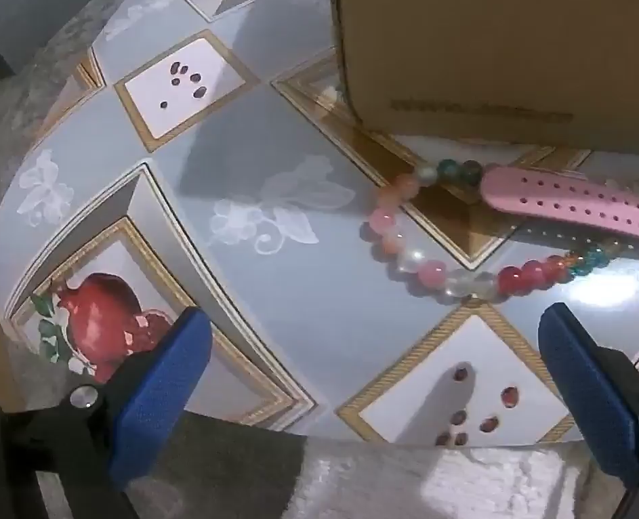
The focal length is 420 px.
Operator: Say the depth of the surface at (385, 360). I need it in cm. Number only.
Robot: 14.2
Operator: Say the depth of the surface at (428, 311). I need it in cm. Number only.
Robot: 14.5
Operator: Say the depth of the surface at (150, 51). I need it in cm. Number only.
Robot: 22.1
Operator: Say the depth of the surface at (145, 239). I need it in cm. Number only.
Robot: 17.3
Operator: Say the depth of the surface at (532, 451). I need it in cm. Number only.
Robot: 12.7
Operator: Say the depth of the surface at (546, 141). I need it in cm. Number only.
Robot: 15.7
